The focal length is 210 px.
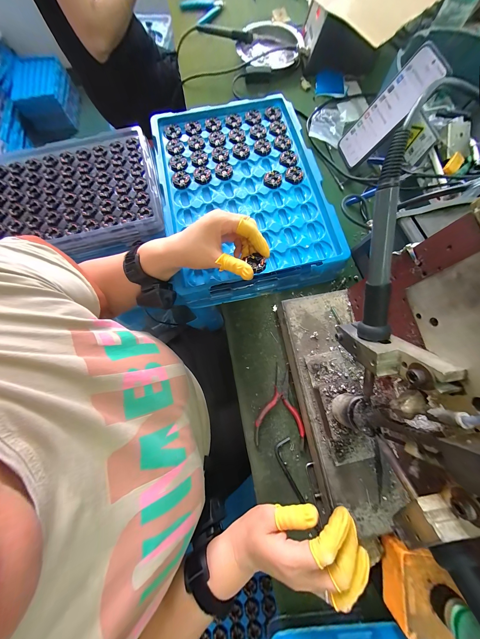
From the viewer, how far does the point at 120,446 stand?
19.5cm

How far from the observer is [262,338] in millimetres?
347

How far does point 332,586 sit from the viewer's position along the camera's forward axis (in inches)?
7.73

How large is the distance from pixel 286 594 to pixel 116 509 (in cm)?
27.7

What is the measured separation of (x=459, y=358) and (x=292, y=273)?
0.233 meters

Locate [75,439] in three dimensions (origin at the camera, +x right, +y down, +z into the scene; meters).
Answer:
(-0.132, 0.097, 0.167)

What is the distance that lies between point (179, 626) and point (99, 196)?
71.0cm

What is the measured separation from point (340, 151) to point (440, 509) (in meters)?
0.578

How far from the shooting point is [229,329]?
1.148 feet

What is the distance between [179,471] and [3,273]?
261 mm

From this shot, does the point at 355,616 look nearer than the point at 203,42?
Yes

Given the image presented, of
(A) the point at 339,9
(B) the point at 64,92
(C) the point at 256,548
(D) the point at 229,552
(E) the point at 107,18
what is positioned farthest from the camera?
(B) the point at 64,92

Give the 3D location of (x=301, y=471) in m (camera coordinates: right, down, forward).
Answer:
(0.088, 0.216, 0.295)

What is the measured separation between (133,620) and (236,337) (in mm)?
293

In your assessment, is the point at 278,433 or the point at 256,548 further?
the point at 278,433

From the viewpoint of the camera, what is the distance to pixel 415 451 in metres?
0.144

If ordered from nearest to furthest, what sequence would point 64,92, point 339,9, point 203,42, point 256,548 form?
point 256,548, point 339,9, point 203,42, point 64,92

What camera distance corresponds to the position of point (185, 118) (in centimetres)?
40.2

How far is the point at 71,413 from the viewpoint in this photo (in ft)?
0.554

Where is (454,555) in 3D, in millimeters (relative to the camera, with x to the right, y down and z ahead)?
(131, 144, 127)

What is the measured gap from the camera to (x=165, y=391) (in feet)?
0.865

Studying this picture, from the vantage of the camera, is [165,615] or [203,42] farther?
[203,42]

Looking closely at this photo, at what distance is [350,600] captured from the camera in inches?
7.77
